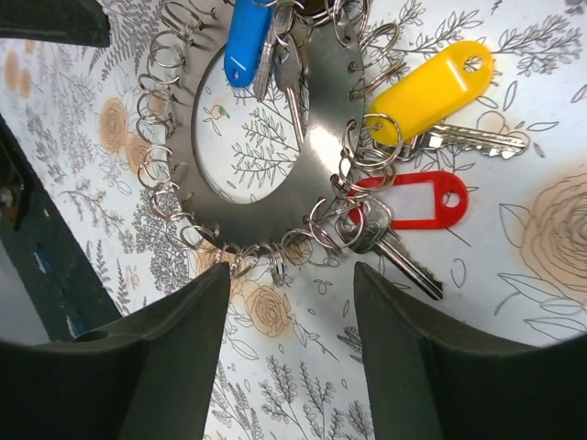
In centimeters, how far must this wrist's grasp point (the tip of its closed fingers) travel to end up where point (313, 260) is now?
2.5

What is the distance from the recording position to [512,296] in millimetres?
125

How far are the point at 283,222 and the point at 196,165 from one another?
0.076 metres

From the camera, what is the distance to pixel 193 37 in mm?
211

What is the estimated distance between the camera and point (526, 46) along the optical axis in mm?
118

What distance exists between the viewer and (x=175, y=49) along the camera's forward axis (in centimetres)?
22.1

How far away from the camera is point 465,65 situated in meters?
0.127

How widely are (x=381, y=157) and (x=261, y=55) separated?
83 millimetres

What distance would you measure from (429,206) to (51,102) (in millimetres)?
348

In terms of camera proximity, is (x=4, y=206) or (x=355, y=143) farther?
(x=4, y=206)

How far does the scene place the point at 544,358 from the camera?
0.131 ft

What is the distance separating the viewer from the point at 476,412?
55 mm

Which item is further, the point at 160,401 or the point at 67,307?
the point at 67,307

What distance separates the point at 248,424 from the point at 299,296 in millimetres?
89

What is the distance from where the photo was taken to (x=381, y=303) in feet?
0.332

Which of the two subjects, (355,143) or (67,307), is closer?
(355,143)

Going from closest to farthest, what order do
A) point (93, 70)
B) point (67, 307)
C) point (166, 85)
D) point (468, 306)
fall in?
point (468, 306)
point (166, 85)
point (93, 70)
point (67, 307)

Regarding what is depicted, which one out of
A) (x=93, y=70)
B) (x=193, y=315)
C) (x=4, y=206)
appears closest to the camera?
(x=193, y=315)

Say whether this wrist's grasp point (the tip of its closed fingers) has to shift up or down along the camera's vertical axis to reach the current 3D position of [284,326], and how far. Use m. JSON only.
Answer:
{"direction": "down", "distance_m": 0.034}

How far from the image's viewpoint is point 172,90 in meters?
0.224

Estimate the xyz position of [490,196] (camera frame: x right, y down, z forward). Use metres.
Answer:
(0.070, -0.010, 0.127)

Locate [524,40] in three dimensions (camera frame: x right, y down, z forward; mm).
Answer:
(77, -61, 119)

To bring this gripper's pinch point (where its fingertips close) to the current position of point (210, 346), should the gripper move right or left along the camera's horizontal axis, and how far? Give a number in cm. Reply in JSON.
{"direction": "left", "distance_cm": 2.5}

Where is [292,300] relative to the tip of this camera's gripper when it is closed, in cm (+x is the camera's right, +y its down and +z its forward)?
(0.1, 1.9, 3.2)

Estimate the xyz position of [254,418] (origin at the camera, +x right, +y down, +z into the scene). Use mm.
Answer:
(-22, 110, 202)

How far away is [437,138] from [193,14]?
163 millimetres

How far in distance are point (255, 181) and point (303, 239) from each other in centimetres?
4.4
